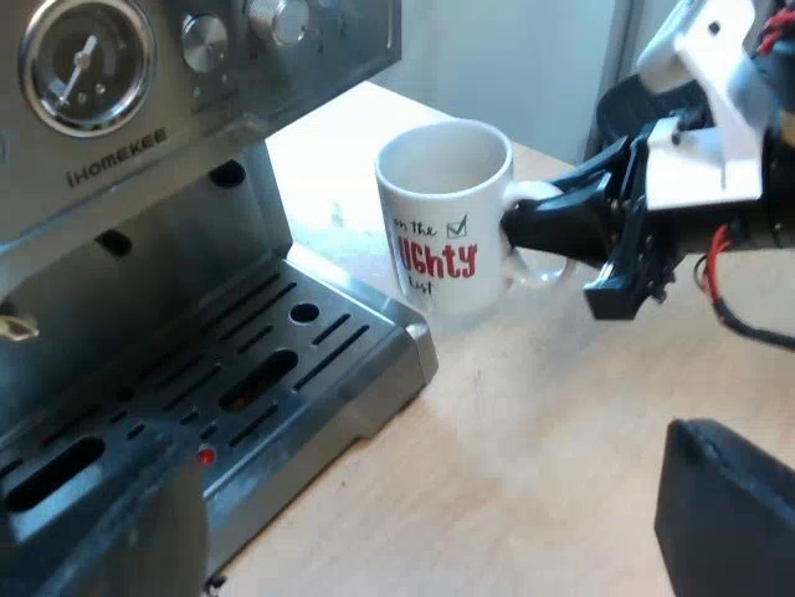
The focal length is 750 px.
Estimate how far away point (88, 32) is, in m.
0.229
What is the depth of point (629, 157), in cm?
39.2
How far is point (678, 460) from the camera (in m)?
0.112
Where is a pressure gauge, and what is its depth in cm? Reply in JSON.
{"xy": [86, 62], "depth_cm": 23.2}
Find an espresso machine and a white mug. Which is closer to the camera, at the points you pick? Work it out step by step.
Espresso machine: pixel (149, 163), depth: about 26.7 cm
White mug: pixel (440, 212), depth: about 40.8 cm
Comparison: 26.7 < 40.8
Closer: espresso machine
